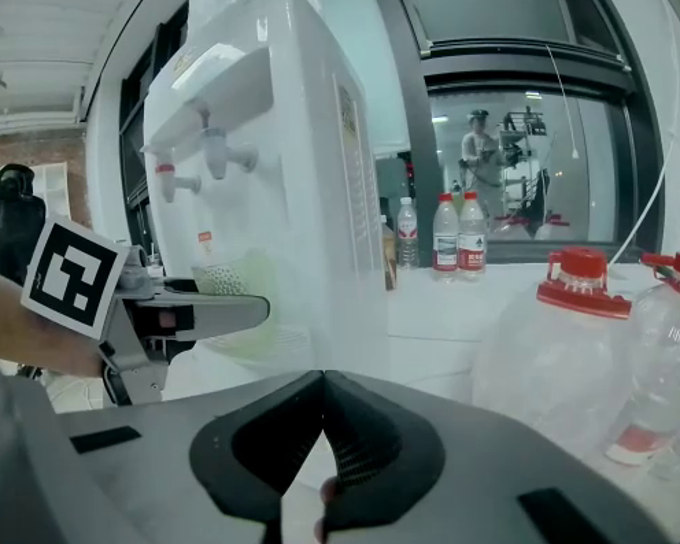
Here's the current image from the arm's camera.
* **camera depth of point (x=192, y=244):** 0.271 meters
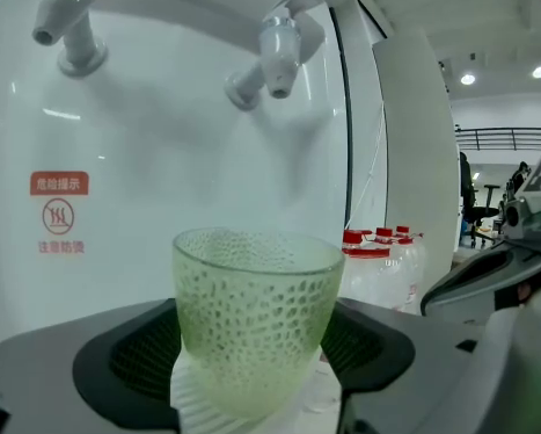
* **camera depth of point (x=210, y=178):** 0.102 meters
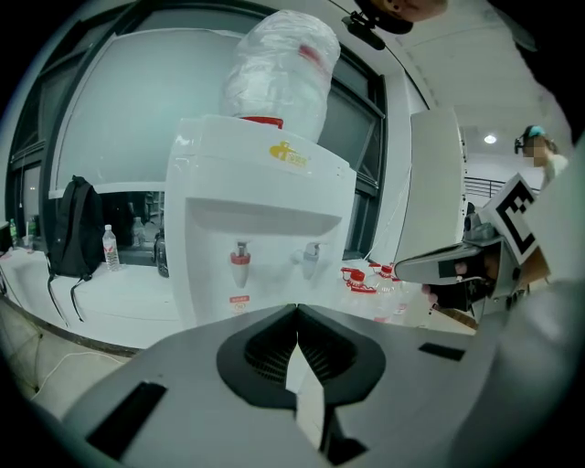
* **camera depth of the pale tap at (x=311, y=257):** 0.208 meters
